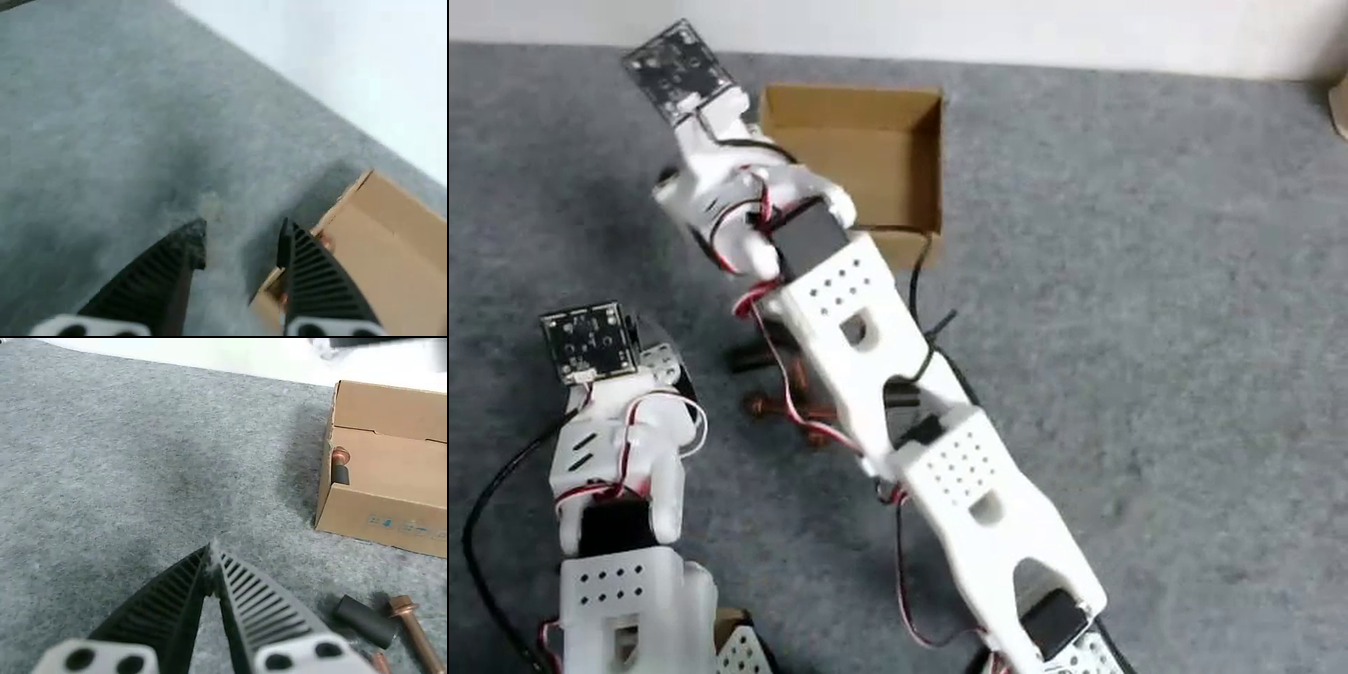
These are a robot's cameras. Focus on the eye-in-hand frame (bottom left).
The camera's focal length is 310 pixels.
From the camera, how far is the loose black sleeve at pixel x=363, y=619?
Looks like 18.6 cm.
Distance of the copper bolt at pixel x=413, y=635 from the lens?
18.7 cm.
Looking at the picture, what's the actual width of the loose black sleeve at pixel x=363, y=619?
Close to 1.7 cm.
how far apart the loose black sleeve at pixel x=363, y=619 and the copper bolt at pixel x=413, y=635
Around 3.2 cm, point to point.
